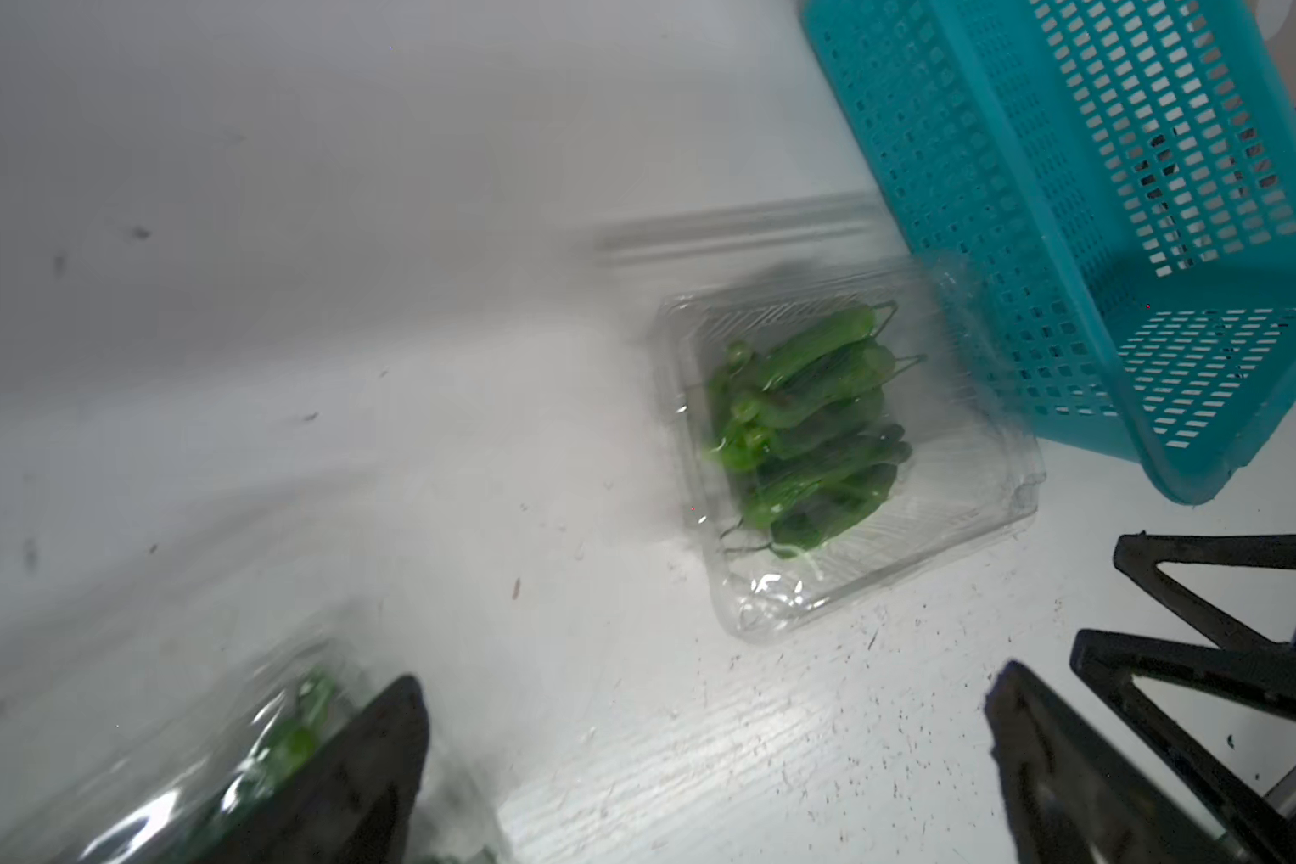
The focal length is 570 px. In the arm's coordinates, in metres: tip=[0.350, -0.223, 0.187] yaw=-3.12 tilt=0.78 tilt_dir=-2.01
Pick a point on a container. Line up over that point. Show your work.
Container: at (761, 313)
Going straight down, the gripper lands at: (542, 581)
Gap right in the picture ≈ 0.109 m
Gap up in the picture ≈ 0.126 m
Picture right, in the arm's axes = (cos(yaw), sin(yaw)) = (cos(-3.12), sin(-3.12)) = (-1.000, -0.022)
Picture up, in the arm's axes = (-sin(yaw), cos(yaw)) = (0.022, -1.000)
Move = gap right * picture right + gap up * picture up = 0.109 * (-1.000, -0.022) + 0.126 * (0.022, -1.000) = (-0.106, -0.128) m
New position = tip + move = (0.350, -0.223) + (-0.106, -0.128) = (0.244, -0.351) m
Distance to move = sqrt((-0.106)^2 + (-0.128)^2) = 0.166 m
Lined up before moving (within 0.02 m)? 0.166 >= 0.02, so no
